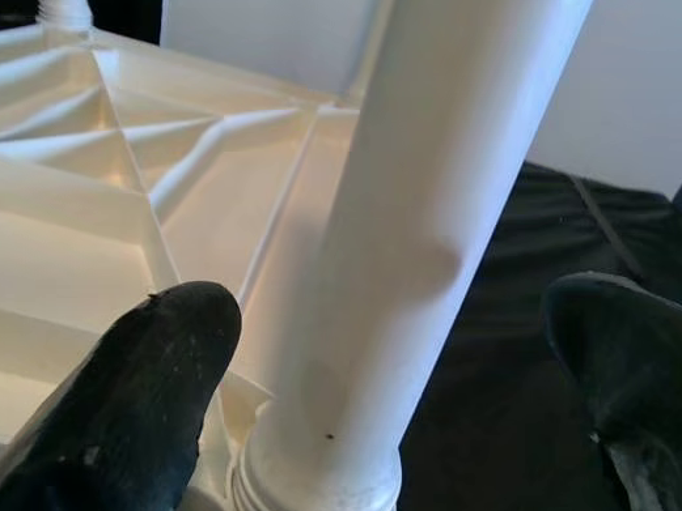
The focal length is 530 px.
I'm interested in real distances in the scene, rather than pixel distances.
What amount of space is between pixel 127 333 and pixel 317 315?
0.201 feet

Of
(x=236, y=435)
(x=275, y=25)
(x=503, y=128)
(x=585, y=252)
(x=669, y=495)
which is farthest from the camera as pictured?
(x=275, y=25)

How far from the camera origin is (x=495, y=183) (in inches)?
3.94

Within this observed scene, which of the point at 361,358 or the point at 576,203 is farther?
the point at 576,203

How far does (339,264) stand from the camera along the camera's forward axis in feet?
0.392

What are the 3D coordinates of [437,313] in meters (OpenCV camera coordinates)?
(0.021, 0.013, 0.116)

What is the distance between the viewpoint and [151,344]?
0.071 meters

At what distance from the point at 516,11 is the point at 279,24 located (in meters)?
0.708

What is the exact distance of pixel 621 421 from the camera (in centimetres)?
7.7

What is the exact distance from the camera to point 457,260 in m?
0.108

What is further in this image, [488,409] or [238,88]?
[238,88]

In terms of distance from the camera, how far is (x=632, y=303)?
79 millimetres

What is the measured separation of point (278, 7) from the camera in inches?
28.05

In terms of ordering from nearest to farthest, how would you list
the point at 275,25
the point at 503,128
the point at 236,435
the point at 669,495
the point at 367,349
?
the point at 669,495 → the point at 503,128 → the point at 367,349 → the point at 236,435 → the point at 275,25

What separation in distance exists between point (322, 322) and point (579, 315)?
5.9cm

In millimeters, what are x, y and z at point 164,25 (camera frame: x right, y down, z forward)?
(-250, -326, 740)

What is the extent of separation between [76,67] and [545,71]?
1.725 feet

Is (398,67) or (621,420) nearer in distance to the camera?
(621,420)

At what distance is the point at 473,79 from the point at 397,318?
0.170 feet

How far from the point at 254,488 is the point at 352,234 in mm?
89

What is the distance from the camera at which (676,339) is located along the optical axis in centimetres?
7.0

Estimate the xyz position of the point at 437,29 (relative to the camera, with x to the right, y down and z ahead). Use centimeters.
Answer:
(1.7, -3.9, 9.0)

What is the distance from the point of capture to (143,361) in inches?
2.70
